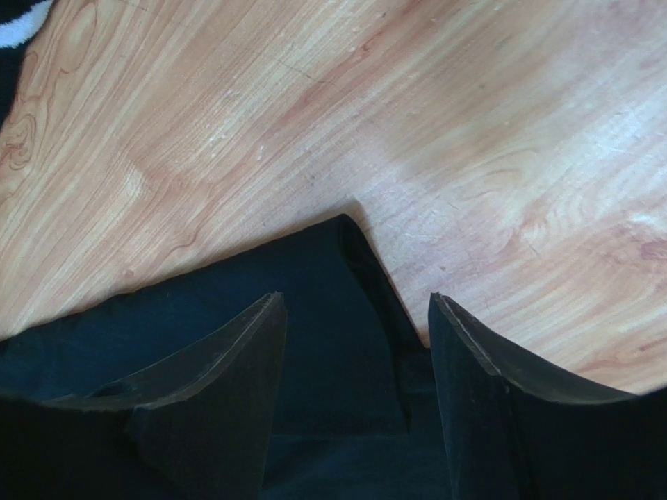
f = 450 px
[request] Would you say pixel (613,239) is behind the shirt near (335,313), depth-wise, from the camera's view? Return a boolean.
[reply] false
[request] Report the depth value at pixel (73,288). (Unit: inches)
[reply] 12.7 inches
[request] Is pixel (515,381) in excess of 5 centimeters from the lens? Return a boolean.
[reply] true
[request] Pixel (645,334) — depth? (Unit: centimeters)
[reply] 19.4 centimeters
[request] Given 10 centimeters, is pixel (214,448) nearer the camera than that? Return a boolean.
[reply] true
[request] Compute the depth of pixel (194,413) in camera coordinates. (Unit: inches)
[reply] 2.7 inches
